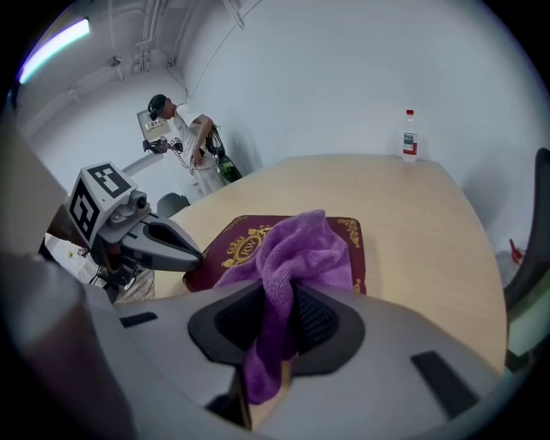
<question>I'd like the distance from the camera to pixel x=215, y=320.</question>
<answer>45 mm</answer>
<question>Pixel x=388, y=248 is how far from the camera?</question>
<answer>166 mm</answer>
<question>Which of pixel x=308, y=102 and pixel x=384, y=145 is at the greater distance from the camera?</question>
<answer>Pixel x=308, y=102</answer>
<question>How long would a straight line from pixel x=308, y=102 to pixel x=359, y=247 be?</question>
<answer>960 mm</answer>
